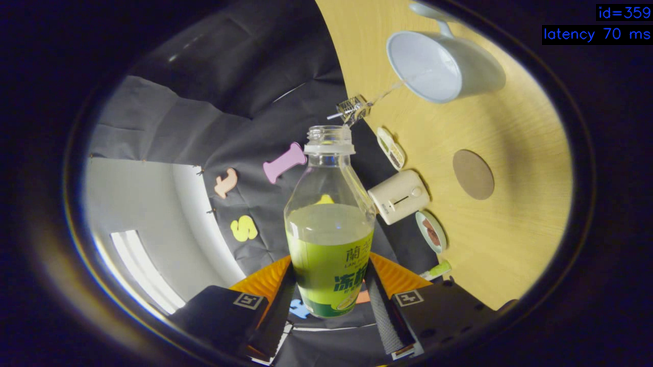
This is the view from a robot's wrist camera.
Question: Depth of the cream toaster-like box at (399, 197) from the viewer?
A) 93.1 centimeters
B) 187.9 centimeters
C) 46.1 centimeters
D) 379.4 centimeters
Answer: C)

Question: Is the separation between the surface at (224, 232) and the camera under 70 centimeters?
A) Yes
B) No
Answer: B)

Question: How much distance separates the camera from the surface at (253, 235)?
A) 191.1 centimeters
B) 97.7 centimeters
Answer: B)

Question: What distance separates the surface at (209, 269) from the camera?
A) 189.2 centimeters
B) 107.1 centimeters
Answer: B)

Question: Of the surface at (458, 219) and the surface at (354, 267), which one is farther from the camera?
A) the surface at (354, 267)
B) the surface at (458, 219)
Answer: B)

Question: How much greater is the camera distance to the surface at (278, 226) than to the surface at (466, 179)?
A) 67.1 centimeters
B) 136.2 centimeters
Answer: A)

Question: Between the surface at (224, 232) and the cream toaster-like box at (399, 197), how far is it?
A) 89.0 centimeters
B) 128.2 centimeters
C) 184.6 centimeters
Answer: B)

